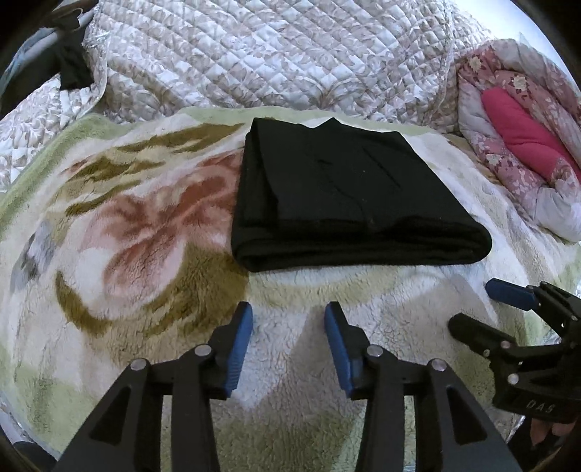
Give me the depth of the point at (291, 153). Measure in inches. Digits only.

7.2

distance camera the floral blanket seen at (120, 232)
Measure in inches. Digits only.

6.4

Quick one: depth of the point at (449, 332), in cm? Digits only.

11.3

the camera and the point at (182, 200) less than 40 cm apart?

Yes

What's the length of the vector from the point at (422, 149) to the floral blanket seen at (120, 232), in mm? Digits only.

447

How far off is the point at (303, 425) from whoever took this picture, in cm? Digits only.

8.3

